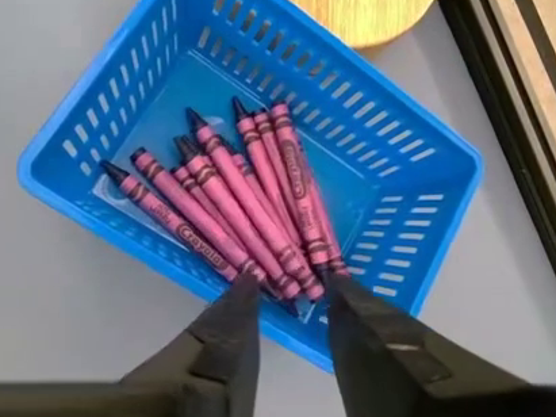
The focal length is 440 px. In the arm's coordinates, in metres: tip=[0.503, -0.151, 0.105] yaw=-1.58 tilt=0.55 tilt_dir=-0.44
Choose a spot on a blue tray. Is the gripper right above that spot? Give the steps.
Blue tray: at (92, 125)
Spot straight below the gripper: (221, 293)
Gap right in the picture: about -0.057 m
Gap up in the picture: about 0.061 m
Picture right, in the arm's axes = (cos(yaw), sin(yaw)) = (cos(-1.58), sin(-1.58)) = (-0.009, -1.000)
Picture up, in the arm's axes = (-sin(yaw), cos(yaw)) = (1.000, -0.009)
Move = gap right * picture right + gap up * picture up = -0.057 * (-0.009, -1.000) + 0.061 * (1.000, -0.009) = (0.062, 0.056) m
Target = tip + move = (0.503, -0.151) + (0.062, 0.056) = (0.565, -0.095) m
Distance to move = sqrt(0.062^2 + 0.056^2) = 0.084 m
Lined up (within 0.02 m)? 0.084 >= 0.02, so no
